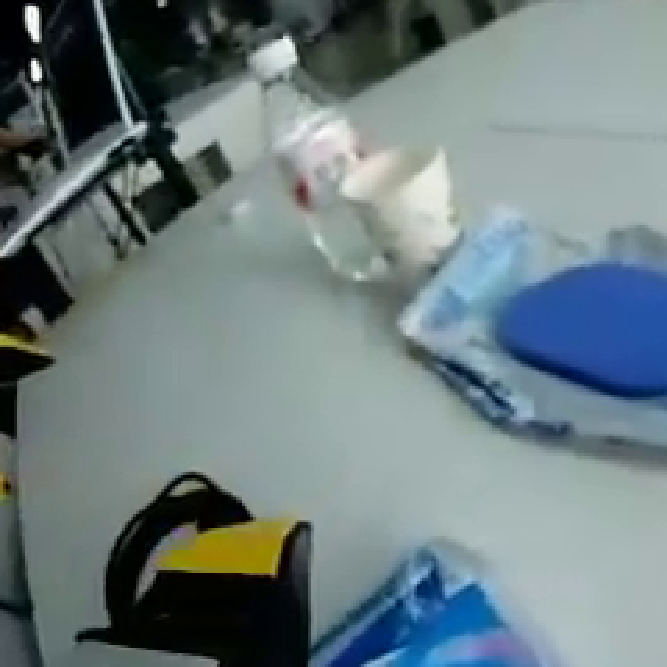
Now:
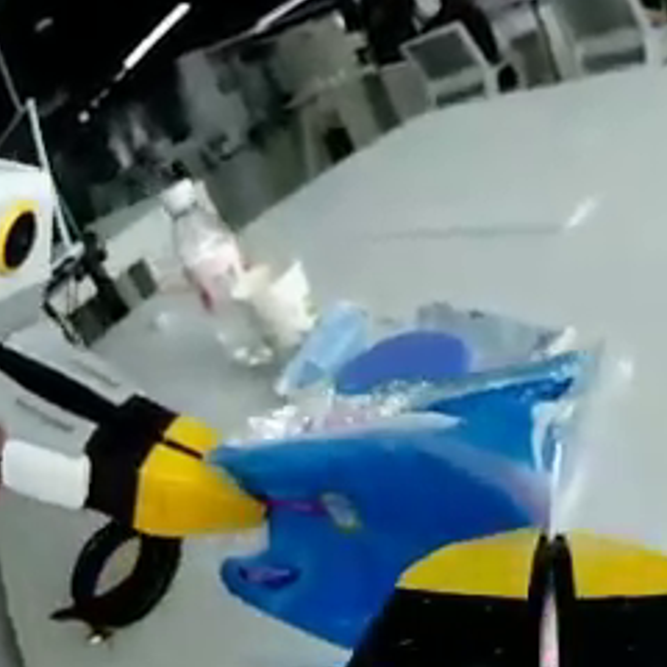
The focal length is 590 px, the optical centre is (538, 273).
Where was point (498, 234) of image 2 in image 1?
out of view
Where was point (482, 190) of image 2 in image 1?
[645, 85]
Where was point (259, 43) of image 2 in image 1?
out of view
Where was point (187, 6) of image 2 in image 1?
out of view
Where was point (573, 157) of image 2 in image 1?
out of view
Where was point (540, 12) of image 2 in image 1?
out of view
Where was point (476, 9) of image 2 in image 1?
out of view
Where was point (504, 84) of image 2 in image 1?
out of view
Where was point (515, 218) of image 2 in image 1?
out of view
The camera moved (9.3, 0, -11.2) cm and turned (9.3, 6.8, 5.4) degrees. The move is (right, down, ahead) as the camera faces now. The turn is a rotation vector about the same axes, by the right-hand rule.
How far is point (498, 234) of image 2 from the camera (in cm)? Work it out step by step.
Match in image 1: out of view, so can't triangulate
Depth ~ 57.0 cm
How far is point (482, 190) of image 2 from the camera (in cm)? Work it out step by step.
Match in image 1: (645, 85)
Lens distortion: too large to triangulate
Depth ~ 70.6 cm
